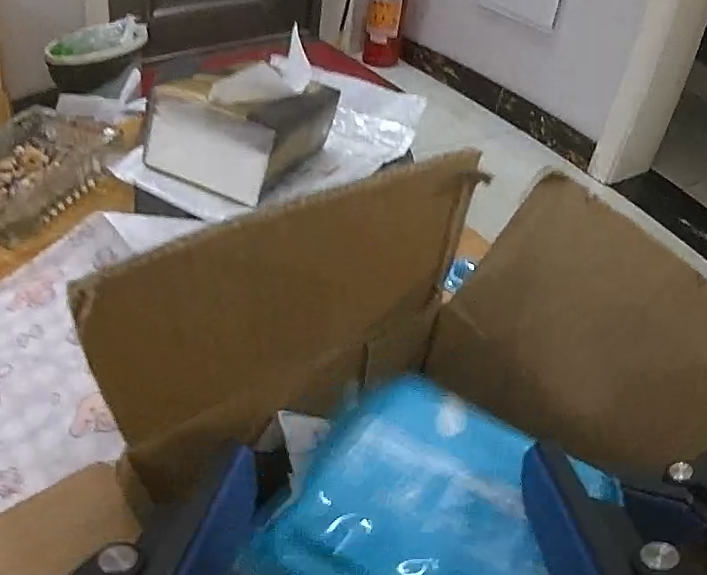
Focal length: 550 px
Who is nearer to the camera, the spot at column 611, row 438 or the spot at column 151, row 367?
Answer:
the spot at column 151, row 367
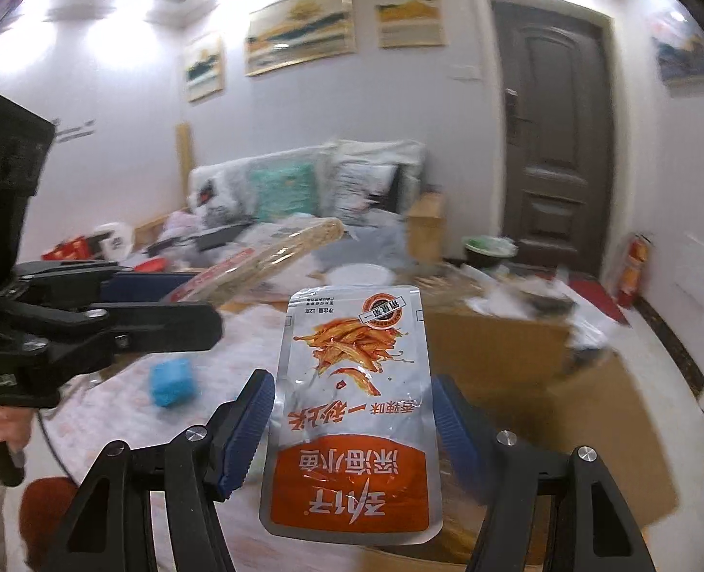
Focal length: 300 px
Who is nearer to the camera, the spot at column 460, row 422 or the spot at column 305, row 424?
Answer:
the spot at column 460, row 422
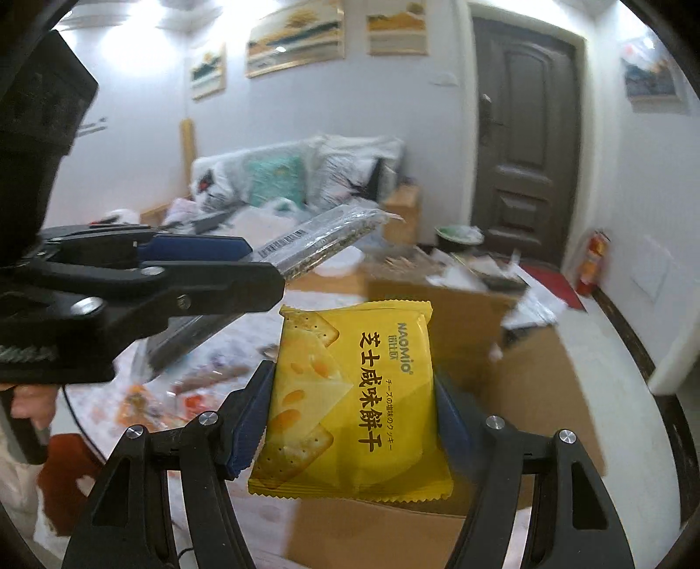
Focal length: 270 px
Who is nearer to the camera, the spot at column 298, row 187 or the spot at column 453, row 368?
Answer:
the spot at column 453, row 368
